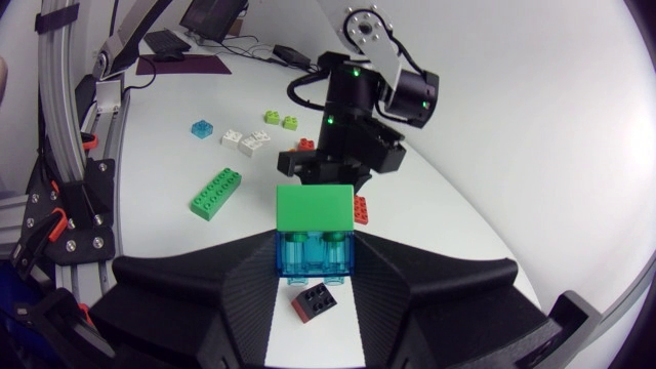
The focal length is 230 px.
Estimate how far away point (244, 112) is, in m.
0.554
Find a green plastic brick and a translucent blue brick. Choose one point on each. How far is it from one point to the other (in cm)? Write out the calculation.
Green plastic brick: pixel (315, 209), depth ≈ 9.3 cm
Translucent blue brick: pixel (312, 251), depth ≈ 9.0 cm
Offset across the image ≈ 1.7 cm
Depth offset = 9.3 - 9.0 = 0.3 cm
Total distance = √(offset across the image² + depth offset²) = √(1.7² + 0.3²) = 1.7 cm
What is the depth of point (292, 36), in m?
1.305
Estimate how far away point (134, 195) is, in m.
0.259
